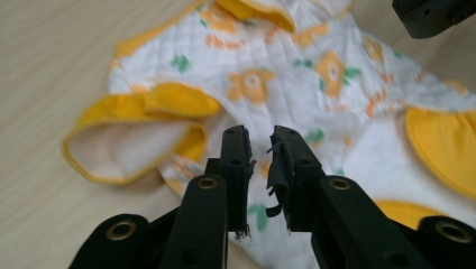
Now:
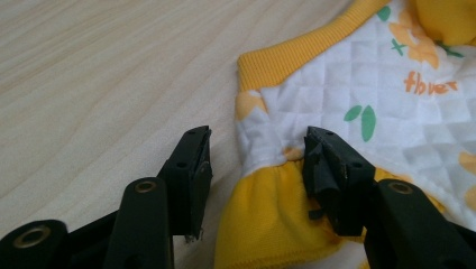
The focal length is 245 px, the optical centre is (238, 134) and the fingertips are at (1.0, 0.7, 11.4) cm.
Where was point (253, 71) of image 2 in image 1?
[116, 49]
